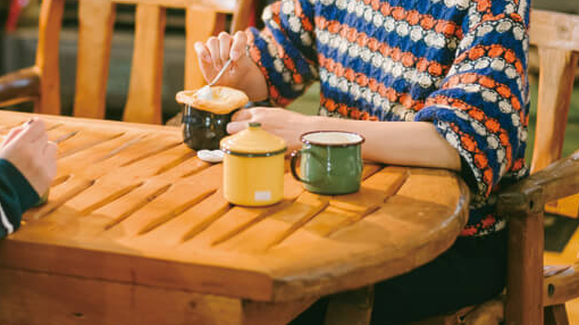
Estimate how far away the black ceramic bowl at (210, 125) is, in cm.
204.1
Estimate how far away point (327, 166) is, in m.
1.817
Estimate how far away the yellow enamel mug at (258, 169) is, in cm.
176.7
